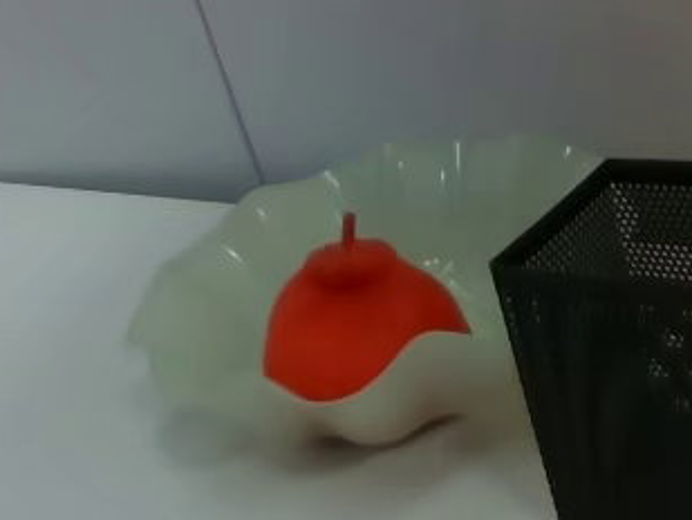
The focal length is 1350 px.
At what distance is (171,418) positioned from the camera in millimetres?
614

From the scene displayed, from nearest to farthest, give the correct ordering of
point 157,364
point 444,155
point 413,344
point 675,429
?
point 675,429, point 413,344, point 157,364, point 444,155

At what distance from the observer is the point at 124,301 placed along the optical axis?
0.743 metres

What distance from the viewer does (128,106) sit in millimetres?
868

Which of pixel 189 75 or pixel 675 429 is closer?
pixel 675 429

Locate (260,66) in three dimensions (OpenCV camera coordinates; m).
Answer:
(-0.048, -0.109, 0.773)

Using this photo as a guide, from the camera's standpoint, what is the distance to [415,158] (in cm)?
65.4

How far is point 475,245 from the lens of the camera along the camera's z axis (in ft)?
2.091

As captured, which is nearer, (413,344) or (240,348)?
(413,344)

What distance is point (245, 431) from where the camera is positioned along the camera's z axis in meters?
0.585

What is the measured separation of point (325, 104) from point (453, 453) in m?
0.289

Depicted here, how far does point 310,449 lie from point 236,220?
5.44 inches

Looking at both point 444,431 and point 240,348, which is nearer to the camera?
point 444,431

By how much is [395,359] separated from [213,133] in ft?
1.229

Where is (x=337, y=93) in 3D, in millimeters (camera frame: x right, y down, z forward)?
(-5, -91, 747)

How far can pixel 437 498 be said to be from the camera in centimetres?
50.2

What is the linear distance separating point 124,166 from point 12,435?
29.9 centimetres

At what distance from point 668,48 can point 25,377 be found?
35.3 centimetres

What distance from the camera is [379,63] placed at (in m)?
0.716

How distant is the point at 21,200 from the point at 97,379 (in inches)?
12.24

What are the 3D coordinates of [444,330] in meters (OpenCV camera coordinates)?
(0.039, 0.028, 0.532)

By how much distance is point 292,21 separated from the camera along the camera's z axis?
29.13 inches

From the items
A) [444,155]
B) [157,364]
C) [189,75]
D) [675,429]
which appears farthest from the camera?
[189,75]
